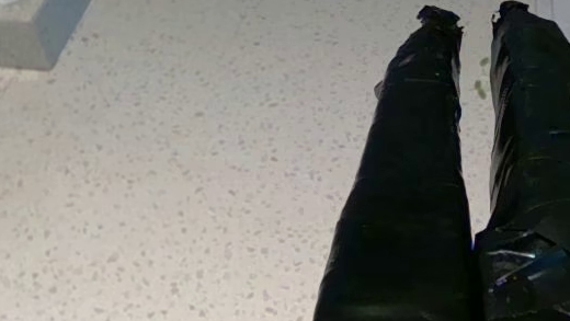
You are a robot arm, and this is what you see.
more distant of the surface at (185, 174) / the surface at (186, 43): The surface at (186, 43)
the counter seen at (174, 135) camera range: 425 mm
the counter seen at (174, 135) ↔ the surface at (135, 266) distance: 86 mm
the surface at (292, 237) to the surface at (226, 138) dist: 78 mm
depth to the surface at (283, 164): 406 mm
measured depth of the surface at (226, 138): 420 mm
the surface at (292, 237) distance from lens: 375 mm
